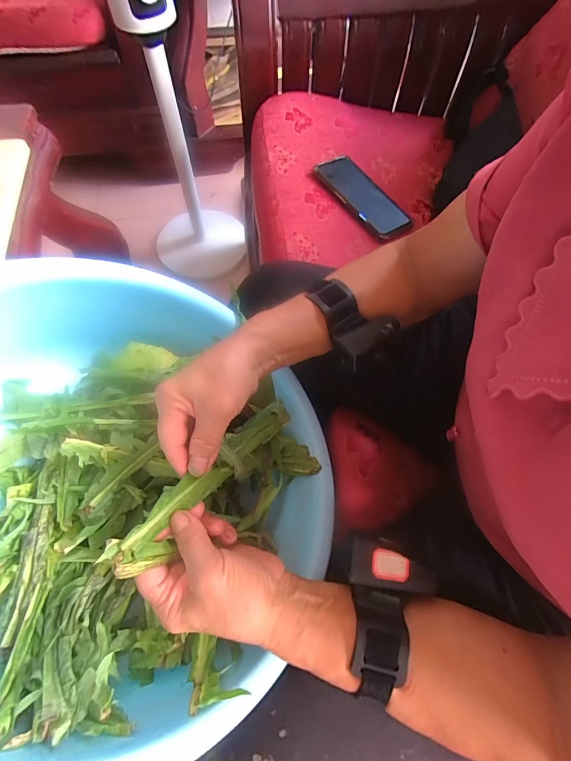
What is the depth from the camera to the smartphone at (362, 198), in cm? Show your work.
Edges: (324, 162), (400, 235)
Real size parallel to the image plane ≈ 16.6 cm
Size in the image = √((400 − 324)² + (235 − 162)²) = 105 px
Focal length ≈ 370 px
Distance = focal length × real size ÷ size in the image = 370 × 16.6 ÷ 105 = 58.5 cm
